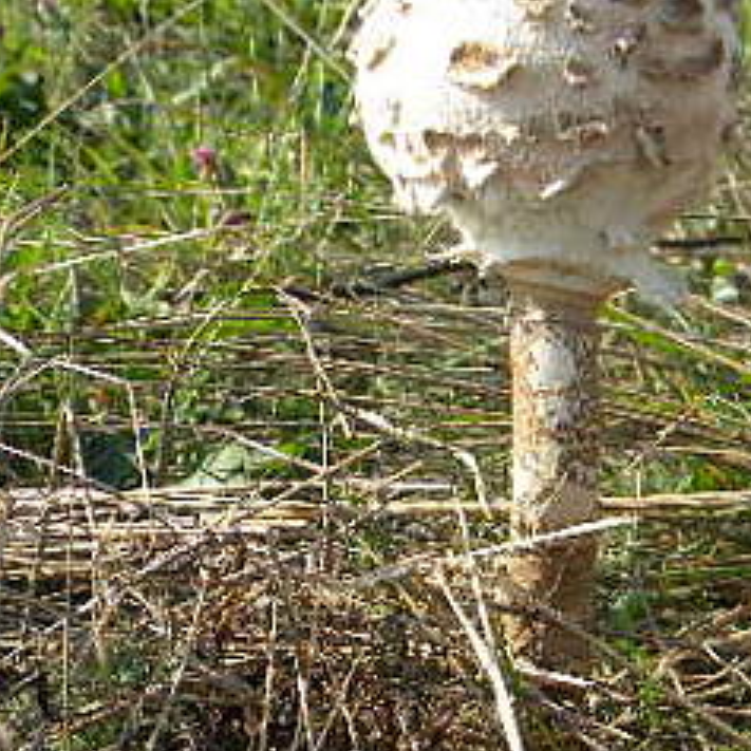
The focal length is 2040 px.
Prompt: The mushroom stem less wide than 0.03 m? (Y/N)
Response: Y.

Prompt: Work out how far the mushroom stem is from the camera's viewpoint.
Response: Approximately 0.432 m.

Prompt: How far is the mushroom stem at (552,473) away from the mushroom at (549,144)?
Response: Approximately 0.078 m.

